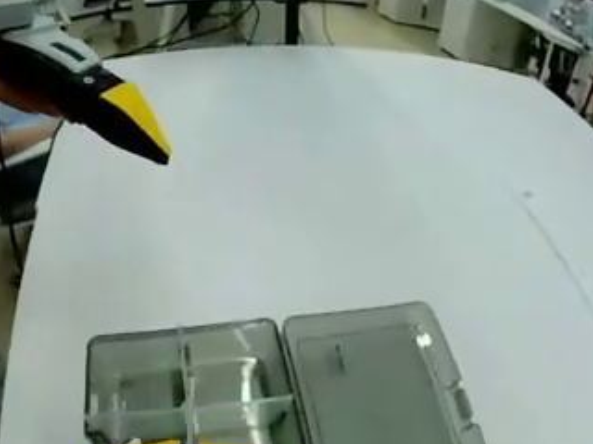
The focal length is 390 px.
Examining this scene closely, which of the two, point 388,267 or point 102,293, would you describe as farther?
point 388,267

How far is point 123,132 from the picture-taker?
6.83 inches

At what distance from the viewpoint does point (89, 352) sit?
0.19m

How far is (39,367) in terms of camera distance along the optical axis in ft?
0.72

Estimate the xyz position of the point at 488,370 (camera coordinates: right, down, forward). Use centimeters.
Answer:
(16.2, 10.9, 27.5)

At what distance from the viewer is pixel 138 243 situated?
31.8 centimetres

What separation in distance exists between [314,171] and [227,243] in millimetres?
143

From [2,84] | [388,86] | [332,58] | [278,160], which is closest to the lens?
[2,84]

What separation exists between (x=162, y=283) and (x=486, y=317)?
28.0 cm

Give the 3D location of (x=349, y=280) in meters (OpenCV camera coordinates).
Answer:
(0.044, 0.046, 0.320)

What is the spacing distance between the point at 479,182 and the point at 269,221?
0.29 metres

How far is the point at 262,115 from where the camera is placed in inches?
19.90

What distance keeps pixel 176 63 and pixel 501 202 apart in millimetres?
550

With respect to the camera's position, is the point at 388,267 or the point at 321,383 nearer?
the point at 321,383

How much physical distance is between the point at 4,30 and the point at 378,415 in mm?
315

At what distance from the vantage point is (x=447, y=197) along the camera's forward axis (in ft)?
1.41

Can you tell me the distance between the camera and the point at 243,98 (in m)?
0.54

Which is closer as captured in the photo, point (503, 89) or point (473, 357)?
point (473, 357)

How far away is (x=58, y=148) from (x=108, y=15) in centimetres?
381.6

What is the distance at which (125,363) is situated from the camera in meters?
0.22

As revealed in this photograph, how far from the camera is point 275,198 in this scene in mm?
383

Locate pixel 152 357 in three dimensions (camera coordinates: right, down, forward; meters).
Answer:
(-0.088, 0.085, 0.223)

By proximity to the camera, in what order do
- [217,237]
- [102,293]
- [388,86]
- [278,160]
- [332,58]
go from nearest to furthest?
[102,293] → [217,237] → [278,160] → [388,86] → [332,58]
